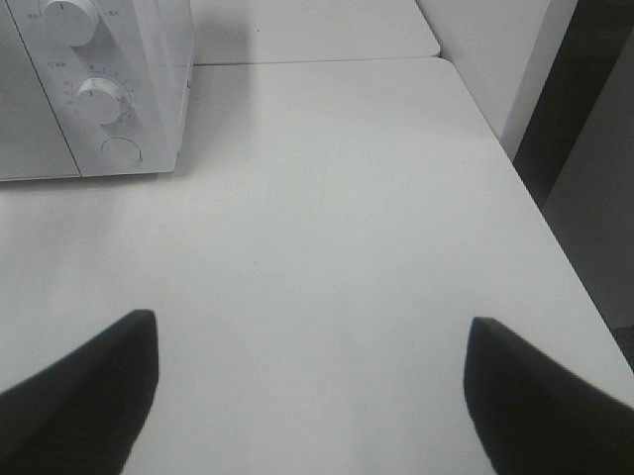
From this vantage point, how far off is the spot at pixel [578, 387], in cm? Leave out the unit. 8.8
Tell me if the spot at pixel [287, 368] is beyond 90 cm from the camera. Nope
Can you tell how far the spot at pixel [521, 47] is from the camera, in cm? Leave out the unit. 51.9
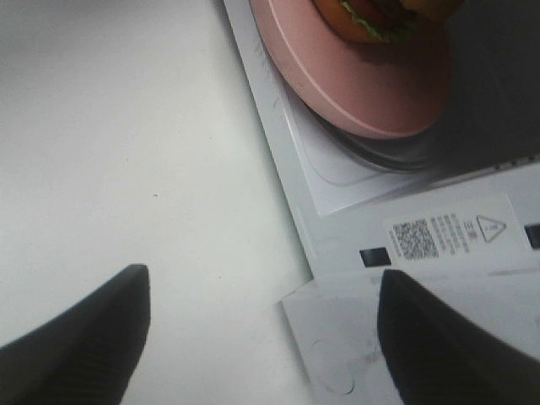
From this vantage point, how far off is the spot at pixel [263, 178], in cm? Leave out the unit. 32.4
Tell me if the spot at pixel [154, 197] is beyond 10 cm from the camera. Yep
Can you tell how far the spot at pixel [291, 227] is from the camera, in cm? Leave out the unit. 32.5
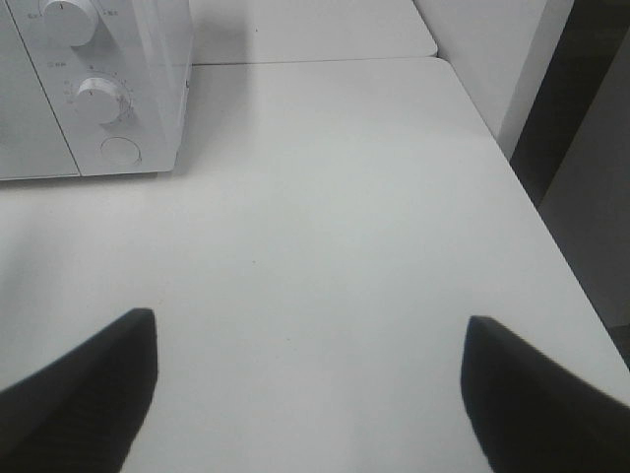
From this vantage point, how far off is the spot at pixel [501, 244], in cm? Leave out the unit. 45.7
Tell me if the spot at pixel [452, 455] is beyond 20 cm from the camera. Yep
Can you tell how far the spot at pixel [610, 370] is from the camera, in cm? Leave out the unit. 37.1
